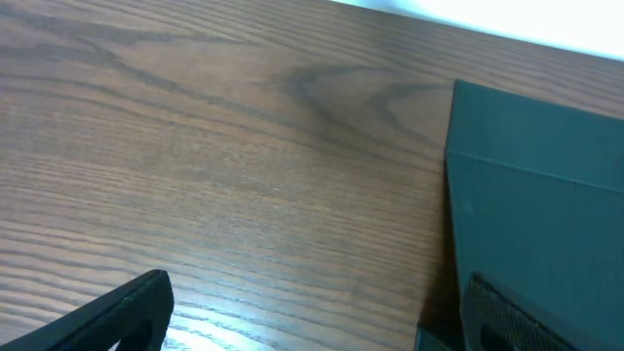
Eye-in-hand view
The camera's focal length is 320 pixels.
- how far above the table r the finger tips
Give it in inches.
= 7.7
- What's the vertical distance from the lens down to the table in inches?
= 11.6
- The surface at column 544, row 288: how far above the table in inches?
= 1.9
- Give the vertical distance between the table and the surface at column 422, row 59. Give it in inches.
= 0.0
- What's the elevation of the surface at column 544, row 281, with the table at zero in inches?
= 1.8
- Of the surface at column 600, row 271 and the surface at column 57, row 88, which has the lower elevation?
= surface at column 57, row 88
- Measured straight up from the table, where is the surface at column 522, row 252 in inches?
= 1.3
